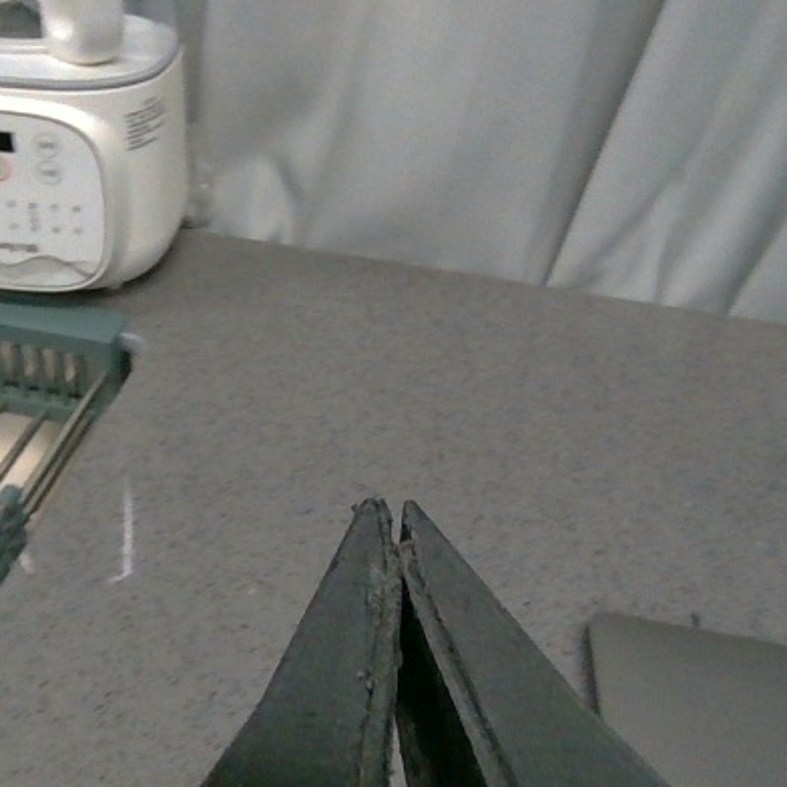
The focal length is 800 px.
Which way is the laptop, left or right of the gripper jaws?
Right
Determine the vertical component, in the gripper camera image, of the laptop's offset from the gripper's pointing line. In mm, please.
Down: 251 millimetres
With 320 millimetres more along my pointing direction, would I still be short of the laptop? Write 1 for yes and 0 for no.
0
